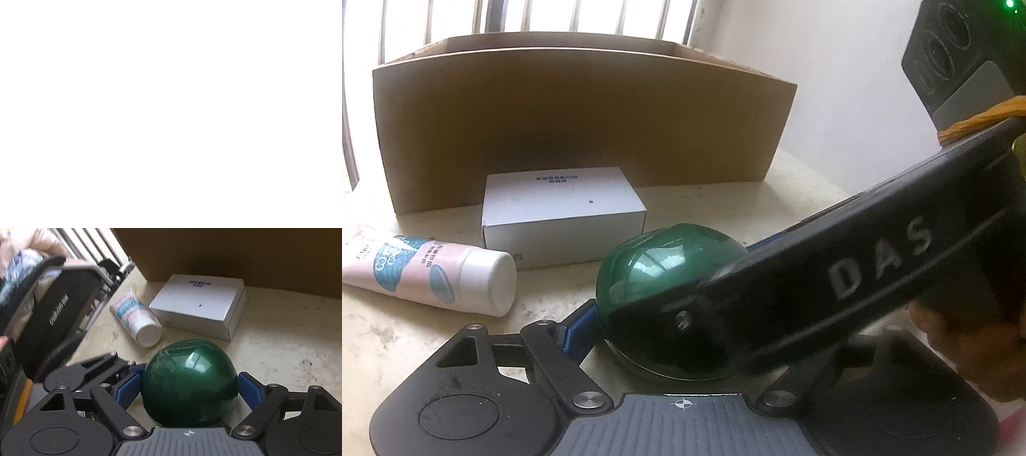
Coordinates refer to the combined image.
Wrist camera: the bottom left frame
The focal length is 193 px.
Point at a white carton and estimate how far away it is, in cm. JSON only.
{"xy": [199, 302], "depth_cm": 19.8}
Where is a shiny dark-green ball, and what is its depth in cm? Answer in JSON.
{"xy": [191, 367], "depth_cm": 10.5}
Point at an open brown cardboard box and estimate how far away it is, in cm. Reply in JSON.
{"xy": [268, 243], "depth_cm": 16.9}
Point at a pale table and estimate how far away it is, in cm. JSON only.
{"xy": [307, 346], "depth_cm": 16.2}
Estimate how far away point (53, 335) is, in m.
0.40
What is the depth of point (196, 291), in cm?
20.9
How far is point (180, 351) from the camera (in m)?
0.12
